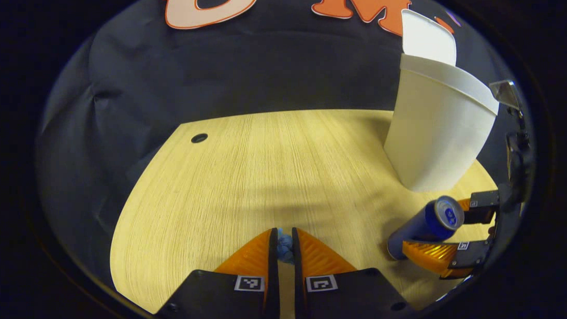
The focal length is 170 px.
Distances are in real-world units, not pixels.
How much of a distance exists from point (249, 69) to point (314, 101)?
229mm

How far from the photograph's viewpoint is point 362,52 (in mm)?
331

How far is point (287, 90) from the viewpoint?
17.14 inches

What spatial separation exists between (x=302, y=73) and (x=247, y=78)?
14.8 centimetres

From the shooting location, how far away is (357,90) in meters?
0.448

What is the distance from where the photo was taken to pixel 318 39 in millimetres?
297

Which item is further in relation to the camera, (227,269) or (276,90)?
(276,90)

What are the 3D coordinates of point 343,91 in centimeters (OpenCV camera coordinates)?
(18.9, -24.3, 45.7)

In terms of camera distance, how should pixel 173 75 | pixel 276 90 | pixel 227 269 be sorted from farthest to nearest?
1. pixel 276 90
2. pixel 173 75
3. pixel 227 269

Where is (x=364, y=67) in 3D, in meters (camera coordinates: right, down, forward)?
(0.237, -0.307, 0.372)

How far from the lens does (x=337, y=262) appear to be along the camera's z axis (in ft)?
0.246

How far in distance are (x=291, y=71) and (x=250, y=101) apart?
15.3 cm

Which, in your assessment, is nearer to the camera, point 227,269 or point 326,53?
point 227,269

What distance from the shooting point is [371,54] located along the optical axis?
32.8 centimetres

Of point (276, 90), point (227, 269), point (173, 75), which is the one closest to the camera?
point (227, 269)

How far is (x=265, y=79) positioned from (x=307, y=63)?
123 millimetres

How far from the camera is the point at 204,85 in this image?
36.2 cm

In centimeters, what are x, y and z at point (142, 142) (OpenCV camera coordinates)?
(-51.5, -7.3, 43.8)

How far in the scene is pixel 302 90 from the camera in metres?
0.442

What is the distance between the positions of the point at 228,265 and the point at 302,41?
0.462 m

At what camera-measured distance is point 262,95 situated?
435 millimetres

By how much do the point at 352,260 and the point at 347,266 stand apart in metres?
0.121
